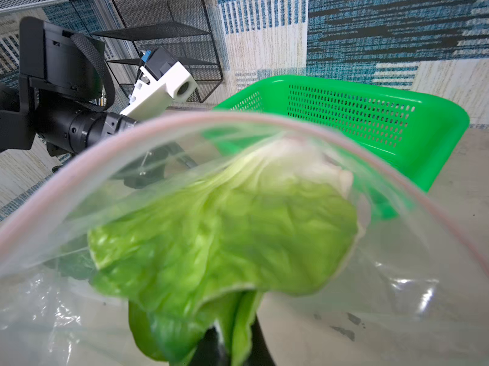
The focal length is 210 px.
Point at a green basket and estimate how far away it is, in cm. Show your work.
Pixel: (409, 126)
Edge pixels: (265, 78), (451, 151)
Span in pixels = √((451 - 265)² + (151 - 78)²) = 200 px
Actual span ≈ 36.5 cm
Distance from the camera = focal length × actual span / span in pixels = 210 × 36.5 / 200 = 38.3 cm
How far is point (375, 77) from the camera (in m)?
0.440
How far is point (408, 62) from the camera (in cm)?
40.1
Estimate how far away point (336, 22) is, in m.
0.418
